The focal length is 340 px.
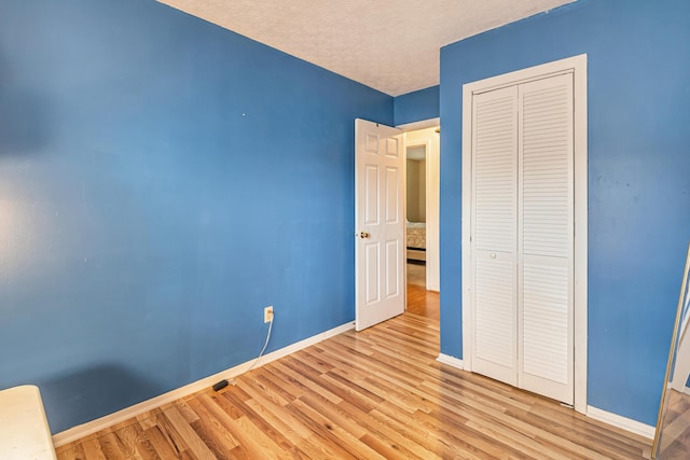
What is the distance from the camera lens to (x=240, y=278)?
8.27 feet

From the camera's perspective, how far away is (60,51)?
68.4 inches

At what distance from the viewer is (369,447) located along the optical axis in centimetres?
175

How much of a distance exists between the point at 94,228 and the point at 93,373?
2.62ft

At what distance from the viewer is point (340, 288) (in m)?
3.30

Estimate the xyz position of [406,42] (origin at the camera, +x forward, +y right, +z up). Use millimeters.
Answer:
(2525, 464, 1404)

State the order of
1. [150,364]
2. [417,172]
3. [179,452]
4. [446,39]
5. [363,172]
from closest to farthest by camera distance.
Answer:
[179,452] → [150,364] → [446,39] → [363,172] → [417,172]

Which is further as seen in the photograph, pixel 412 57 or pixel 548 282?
pixel 412 57

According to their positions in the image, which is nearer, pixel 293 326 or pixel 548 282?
pixel 548 282

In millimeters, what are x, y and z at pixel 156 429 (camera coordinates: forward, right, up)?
(1900, -1059, -1123)

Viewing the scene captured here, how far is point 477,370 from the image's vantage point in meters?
2.51

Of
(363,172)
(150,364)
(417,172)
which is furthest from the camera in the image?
(417,172)

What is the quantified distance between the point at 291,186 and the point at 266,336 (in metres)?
1.24

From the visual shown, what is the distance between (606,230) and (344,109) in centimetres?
232

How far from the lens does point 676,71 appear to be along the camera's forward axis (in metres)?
1.74

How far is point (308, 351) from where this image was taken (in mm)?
2906

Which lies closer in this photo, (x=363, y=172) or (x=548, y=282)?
(x=548, y=282)

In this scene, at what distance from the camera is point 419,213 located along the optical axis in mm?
8789

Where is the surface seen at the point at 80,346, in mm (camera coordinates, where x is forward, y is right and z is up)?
(1824, -1431, -629)

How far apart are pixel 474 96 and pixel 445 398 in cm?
210

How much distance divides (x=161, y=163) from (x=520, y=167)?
2316 mm

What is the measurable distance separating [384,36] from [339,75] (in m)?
0.82

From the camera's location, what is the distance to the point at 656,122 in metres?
1.79
